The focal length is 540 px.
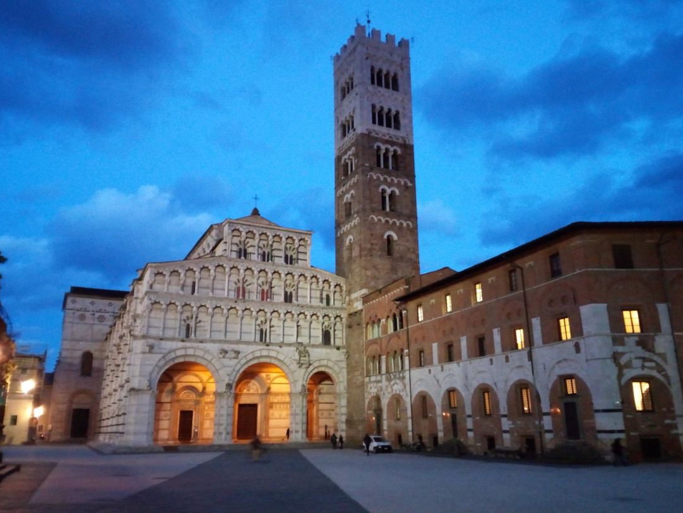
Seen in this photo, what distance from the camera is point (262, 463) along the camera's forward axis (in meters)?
28.7

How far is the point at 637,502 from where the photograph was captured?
44.4ft

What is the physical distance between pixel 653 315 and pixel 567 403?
224 inches

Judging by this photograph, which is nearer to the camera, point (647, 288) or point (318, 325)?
point (647, 288)

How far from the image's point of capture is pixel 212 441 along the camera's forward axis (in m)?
43.6

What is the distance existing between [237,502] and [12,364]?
15185 millimetres

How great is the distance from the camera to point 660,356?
2474cm

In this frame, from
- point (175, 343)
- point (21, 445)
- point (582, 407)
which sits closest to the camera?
point (582, 407)

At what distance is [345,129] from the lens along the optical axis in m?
56.8

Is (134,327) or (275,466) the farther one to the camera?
(134,327)

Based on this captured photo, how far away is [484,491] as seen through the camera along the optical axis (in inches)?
634

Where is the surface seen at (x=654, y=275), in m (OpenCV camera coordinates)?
(14.87, 0.89, 25.81)

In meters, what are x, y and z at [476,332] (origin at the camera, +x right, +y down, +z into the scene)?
(8.14, 4.57, 32.76)

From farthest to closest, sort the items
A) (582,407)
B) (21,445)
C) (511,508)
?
1. (21,445)
2. (582,407)
3. (511,508)

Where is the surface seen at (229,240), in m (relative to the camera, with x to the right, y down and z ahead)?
(-9.67, -1.39, 46.77)

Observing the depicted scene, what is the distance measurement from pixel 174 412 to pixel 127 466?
2028cm

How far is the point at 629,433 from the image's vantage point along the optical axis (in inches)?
932

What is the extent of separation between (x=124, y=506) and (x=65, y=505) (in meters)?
1.53

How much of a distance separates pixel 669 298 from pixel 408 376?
18.9 m

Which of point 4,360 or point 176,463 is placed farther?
point 176,463

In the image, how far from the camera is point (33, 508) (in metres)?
13.4

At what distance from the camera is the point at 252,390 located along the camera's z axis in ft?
160

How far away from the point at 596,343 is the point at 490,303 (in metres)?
7.75
